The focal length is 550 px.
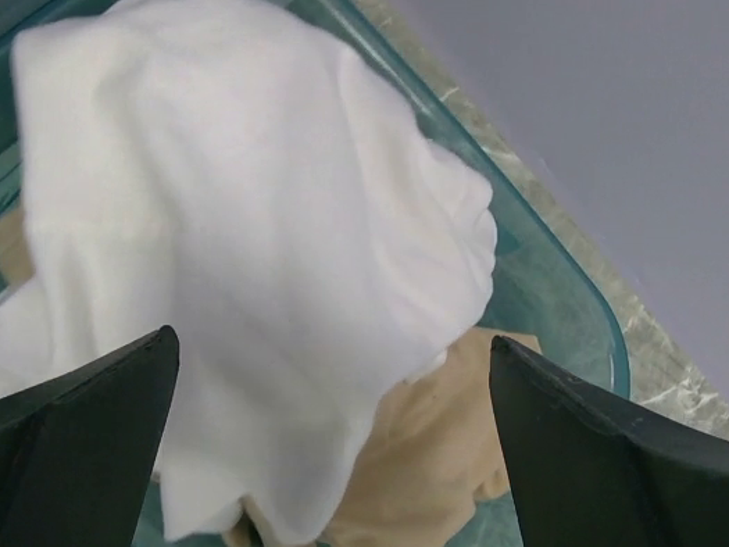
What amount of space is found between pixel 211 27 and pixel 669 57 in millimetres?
229

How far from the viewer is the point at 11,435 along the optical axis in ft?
0.256

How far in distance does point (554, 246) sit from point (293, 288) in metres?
0.170

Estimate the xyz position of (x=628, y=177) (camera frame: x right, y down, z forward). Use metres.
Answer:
(0.174, -0.064, 0.361)

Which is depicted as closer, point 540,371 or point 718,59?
point 540,371

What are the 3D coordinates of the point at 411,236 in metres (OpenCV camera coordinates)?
(0.019, -0.015, 0.218)

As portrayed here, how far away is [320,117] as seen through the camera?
207 millimetres

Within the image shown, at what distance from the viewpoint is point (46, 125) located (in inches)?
7.27

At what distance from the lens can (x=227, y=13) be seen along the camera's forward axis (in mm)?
208

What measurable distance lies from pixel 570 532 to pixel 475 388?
196mm

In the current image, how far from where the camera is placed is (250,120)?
197 millimetres

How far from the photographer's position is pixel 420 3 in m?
0.372

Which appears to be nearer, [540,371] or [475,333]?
[540,371]

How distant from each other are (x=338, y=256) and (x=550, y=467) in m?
0.119

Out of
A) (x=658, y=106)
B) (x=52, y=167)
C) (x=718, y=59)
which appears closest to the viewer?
(x=52, y=167)

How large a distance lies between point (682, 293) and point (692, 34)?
8.20 inches

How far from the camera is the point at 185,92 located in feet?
0.625

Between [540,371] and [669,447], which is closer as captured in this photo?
[669,447]

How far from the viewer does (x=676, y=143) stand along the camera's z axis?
0.317 m

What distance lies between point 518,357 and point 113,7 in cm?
19.4

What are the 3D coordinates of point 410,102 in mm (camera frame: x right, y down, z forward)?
(24, -90, 286)

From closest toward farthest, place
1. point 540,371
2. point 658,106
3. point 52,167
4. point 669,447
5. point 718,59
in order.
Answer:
point 669,447
point 540,371
point 52,167
point 718,59
point 658,106

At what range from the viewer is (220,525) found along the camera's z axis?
0.718 ft
